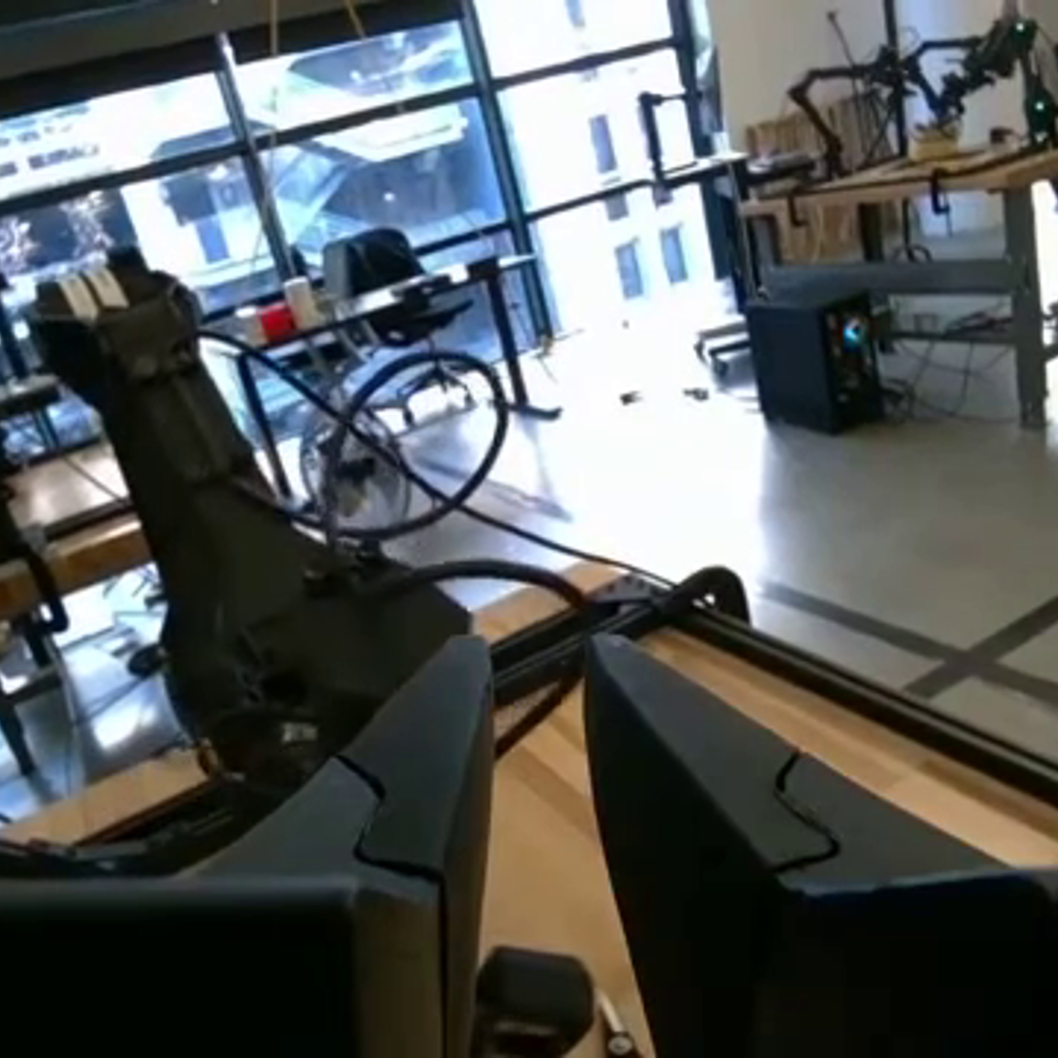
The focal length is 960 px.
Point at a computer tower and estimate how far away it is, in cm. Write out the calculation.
Location: (809, 324)
Edges: (807, 289), (823, 429)
Apparent size = sqrt((823 - 807)^2 + (429 - 289)^2) = 141 px
Actual size: about 51.4 cm
Depth = focal length * actual size / apparent size = 960 * 51.4 / 141 = 350.0 cm
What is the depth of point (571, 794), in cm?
65.8
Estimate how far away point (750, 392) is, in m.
4.273
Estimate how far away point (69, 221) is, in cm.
434.8
